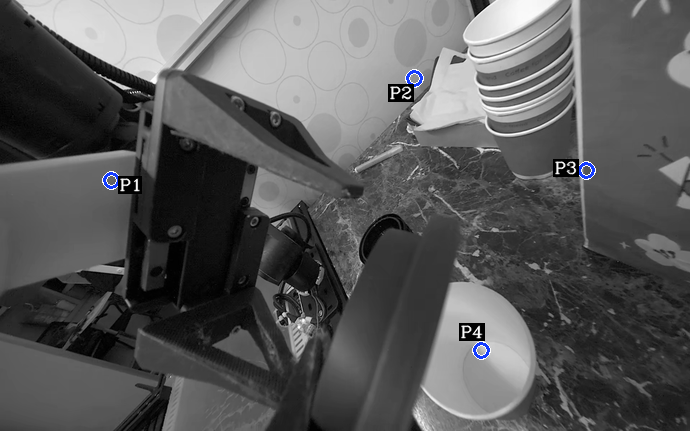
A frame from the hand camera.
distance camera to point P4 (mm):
254
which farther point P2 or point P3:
point P2
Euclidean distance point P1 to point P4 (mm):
323
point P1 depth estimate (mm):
103
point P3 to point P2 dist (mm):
637
